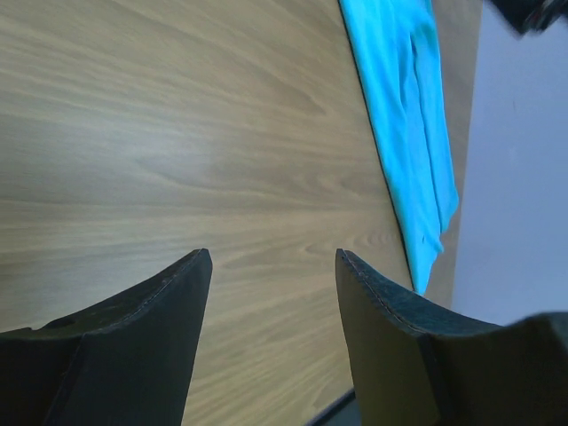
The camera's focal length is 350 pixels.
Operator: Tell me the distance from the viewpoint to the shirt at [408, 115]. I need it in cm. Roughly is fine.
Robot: Around 46 centimeters.
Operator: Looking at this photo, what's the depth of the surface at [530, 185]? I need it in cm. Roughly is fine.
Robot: Around 71 centimeters.
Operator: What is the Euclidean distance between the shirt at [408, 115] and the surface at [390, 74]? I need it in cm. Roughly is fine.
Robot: Around 8 centimeters.
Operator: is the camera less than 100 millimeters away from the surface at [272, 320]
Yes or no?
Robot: No.
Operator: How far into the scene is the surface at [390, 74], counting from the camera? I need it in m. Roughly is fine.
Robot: Around 0.40 meters.
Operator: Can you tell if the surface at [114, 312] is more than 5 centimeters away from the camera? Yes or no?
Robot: Yes.
